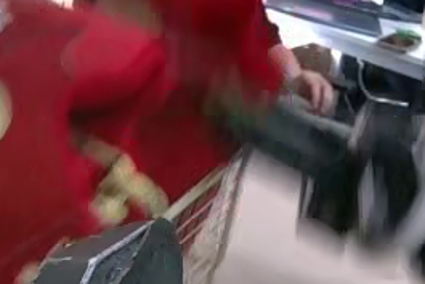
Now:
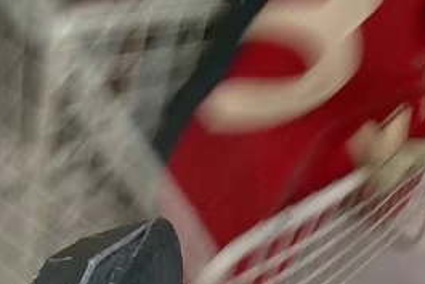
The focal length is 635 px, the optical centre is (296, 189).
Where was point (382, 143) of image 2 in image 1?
hidden
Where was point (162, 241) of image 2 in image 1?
on the gripper
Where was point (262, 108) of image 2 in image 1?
out of view
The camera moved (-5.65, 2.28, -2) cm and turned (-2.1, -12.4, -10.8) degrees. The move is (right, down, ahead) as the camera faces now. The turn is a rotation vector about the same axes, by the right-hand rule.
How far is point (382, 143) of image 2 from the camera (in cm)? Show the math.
Same point in image 1: hidden, so can't triangulate
Depth: about 20.3 cm
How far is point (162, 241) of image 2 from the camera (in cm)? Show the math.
Same point in image 1: it moves with the camera, so can't triangulate
Depth: about 8.8 cm
